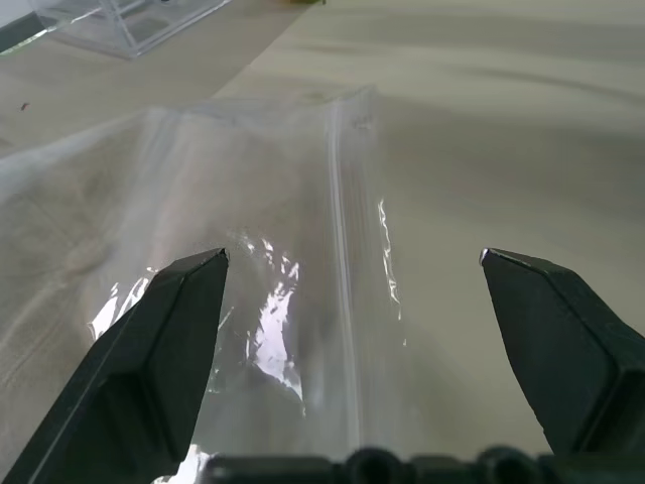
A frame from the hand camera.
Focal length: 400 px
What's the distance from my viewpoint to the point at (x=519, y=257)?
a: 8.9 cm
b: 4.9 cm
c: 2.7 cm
a: 8.9 cm
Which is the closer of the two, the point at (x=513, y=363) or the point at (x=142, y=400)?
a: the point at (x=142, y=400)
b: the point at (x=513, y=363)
a: the point at (x=142, y=400)
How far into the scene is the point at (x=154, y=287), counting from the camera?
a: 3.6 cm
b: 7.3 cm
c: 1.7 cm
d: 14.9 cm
b: 7.3 cm
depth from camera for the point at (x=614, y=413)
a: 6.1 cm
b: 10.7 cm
a: 6.1 cm
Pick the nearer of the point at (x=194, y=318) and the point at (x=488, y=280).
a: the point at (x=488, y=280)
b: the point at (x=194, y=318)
b: the point at (x=194, y=318)
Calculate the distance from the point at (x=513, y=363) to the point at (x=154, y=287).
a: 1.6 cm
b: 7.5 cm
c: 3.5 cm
b: 7.5 cm
